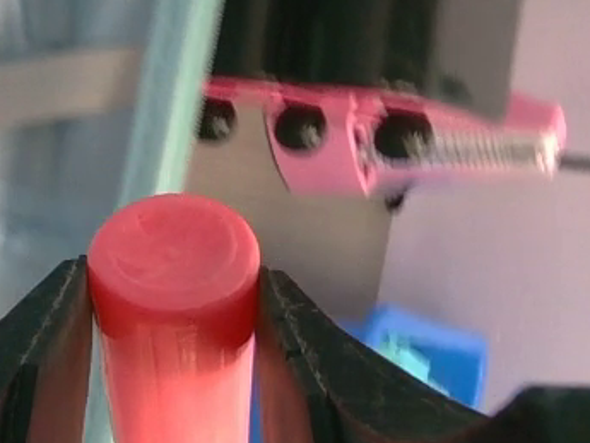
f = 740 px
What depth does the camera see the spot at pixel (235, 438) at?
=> Maybe 16.5 cm.
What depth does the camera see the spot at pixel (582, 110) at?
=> Maybe 81.4 cm.
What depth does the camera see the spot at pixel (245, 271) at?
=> Maybe 13.5 cm.
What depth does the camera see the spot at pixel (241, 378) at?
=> Maybe 15.2 cm.
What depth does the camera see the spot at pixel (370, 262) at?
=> Maybe 84.3 cm.
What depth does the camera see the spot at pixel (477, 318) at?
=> Maybe 85.1 cm.
